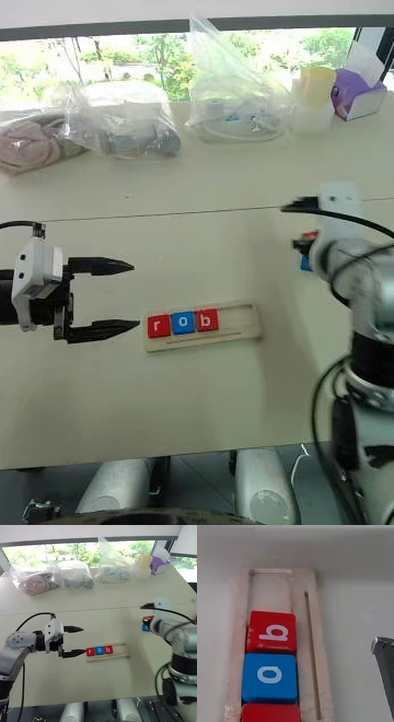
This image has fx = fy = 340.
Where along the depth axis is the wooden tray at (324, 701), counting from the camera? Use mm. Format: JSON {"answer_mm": 195}
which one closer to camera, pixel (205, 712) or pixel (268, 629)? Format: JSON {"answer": "pixel (205, 712)"}
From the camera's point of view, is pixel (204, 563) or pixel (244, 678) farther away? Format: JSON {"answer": "pixel (204, 563)"}
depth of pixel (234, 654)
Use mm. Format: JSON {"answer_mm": 212}
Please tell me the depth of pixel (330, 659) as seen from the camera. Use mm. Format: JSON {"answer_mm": 222}
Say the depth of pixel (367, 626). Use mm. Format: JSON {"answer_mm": 246}
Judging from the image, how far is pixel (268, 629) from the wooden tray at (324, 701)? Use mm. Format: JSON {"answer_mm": 58}
